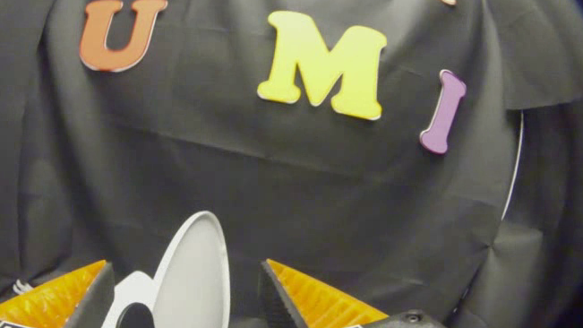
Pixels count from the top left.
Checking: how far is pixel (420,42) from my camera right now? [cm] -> 94.9 cm
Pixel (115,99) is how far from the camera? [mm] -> 930 mm
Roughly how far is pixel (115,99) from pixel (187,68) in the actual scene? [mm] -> 322 mm
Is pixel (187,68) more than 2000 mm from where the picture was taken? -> No
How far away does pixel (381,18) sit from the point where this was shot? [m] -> 0.934 m
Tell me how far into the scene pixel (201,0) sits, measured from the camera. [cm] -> 93.6 cm
